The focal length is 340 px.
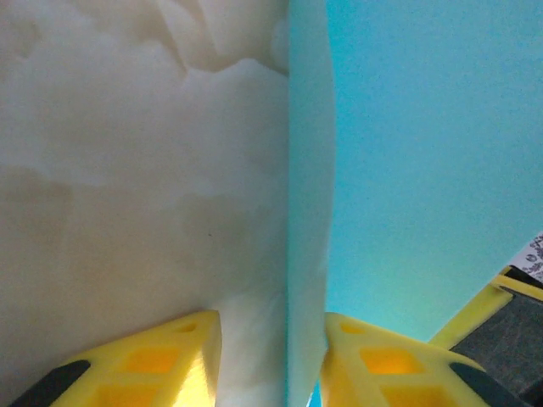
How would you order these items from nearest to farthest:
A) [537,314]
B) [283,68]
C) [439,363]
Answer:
[439,363]
[283,68]
[537,314]

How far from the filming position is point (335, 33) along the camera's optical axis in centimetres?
8.8

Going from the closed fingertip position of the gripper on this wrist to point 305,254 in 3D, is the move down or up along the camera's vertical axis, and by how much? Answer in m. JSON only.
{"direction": "up", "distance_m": 0.019}

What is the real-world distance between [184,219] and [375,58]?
2.65 inches

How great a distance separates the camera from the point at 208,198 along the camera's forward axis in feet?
0.278

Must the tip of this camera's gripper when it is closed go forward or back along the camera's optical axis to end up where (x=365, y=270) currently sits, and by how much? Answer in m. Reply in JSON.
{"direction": "forward", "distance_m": 0.022}

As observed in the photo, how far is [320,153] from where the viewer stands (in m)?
0.098

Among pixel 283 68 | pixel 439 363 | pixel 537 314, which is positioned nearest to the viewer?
pixel 439 363

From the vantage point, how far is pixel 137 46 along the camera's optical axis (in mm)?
63

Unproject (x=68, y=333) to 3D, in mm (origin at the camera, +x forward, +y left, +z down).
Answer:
(67, 40, 26)

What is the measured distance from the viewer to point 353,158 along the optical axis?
0.102 meters

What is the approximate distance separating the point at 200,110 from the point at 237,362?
82 millimetres

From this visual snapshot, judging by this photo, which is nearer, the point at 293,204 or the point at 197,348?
the point at 197,348

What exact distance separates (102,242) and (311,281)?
66mm

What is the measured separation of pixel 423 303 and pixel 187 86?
107mm

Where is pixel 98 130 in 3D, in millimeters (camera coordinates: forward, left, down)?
(62, 31, -14)

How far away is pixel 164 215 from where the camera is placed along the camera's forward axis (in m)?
0.077

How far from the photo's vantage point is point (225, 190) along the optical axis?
0.088 metres

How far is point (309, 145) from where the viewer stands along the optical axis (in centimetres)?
9.7

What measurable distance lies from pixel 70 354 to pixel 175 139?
50 millimetres

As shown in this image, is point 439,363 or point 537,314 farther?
point 537,314

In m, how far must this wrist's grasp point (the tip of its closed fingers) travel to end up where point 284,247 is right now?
0.029

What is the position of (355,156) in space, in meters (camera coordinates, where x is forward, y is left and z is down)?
(0.101, -0.027, -0.015)

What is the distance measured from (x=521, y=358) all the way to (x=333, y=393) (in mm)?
85

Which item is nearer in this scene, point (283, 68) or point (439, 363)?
point (439, 363)

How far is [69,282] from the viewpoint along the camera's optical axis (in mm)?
65

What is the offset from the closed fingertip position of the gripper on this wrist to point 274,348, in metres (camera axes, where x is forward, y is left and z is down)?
(0.032, -0.002, 0.019)
